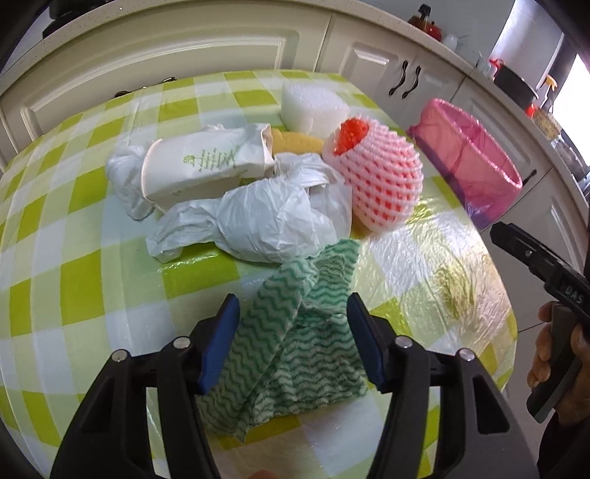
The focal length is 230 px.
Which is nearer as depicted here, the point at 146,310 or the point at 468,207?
the point at 146,310

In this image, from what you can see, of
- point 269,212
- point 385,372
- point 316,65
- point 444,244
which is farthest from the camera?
point 316,65

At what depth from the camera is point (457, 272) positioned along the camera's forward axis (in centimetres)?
20.4

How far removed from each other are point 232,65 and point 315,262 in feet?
1.425

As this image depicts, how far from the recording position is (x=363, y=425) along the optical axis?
0.399 feet

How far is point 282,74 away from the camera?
1.155 feet

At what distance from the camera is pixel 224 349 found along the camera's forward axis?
0.087 m

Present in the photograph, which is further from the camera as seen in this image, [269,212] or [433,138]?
[433,138]

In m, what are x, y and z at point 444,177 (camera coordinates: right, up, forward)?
(0.241, 0.106, 0.295)

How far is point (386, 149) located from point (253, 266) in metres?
0.130

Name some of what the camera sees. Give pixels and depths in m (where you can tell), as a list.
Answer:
- green-checked table [74,287]
- white paper cup [199,166]: 0.129 m
- white foam block [313,107]: 0.204 m
- pink foam fruit net [376,184]
- green wavy cloth [295,343]: 0.141 m
- crumpled white plastic bag [269,217]: 0.119 m

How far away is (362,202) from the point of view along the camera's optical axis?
16.4 cm

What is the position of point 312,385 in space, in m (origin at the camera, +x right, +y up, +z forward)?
(0.012, -0.094, 0.129)

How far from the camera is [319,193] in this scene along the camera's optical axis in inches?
5.75

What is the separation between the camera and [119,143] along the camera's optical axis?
0.653 feet

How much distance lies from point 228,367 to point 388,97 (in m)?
0.734

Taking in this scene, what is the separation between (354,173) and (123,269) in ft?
0.621

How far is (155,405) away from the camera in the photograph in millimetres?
101
